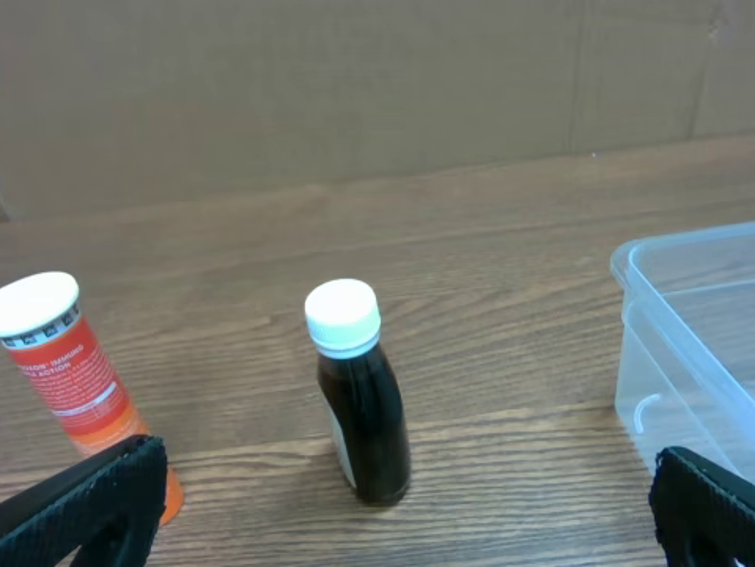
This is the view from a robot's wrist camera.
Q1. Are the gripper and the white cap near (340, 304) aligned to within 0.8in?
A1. no

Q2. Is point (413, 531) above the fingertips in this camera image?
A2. no

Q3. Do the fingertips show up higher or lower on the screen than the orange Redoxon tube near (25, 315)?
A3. lower

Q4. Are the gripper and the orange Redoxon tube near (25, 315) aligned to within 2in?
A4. no

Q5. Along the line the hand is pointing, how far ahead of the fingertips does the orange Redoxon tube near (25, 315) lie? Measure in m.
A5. 0.086m

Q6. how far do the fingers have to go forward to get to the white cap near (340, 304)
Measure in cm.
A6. 11.0cm

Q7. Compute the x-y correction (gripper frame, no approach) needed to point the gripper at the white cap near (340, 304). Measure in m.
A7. 0.026m left, then 0.025m down

